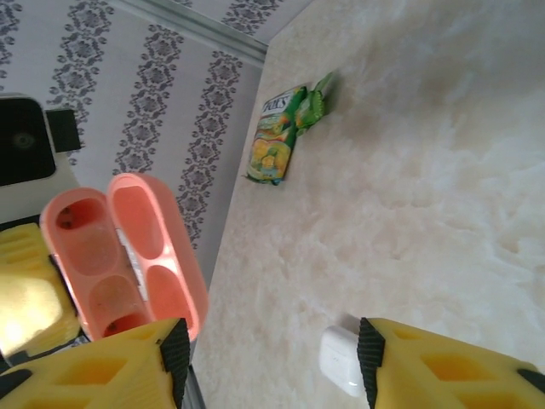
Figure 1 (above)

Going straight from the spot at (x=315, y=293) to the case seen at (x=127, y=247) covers 26.7cm.
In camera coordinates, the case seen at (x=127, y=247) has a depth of 12.0cm.
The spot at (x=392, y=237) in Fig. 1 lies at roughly 27.6cm from the camera.
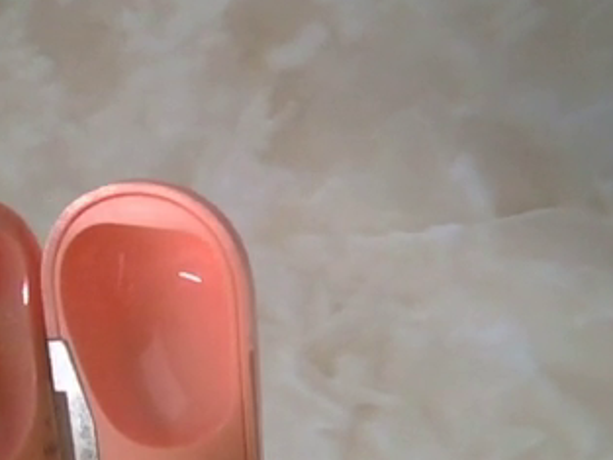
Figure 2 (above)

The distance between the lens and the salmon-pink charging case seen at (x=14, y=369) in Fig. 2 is 8.4cm.
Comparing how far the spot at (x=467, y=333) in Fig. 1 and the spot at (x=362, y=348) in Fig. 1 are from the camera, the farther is the spot at (x=467, y=333) in Fig. 1.
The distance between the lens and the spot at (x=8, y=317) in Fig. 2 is 8.3cm.
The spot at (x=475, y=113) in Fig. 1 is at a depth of 23.0cm.
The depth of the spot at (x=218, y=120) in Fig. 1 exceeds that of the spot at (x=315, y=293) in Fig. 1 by 38.3cm.
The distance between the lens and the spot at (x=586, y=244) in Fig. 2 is 23.8cm.
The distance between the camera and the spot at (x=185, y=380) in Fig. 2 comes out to 8.5cm.
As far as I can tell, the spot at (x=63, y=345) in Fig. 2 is 8.5cm from the camera.
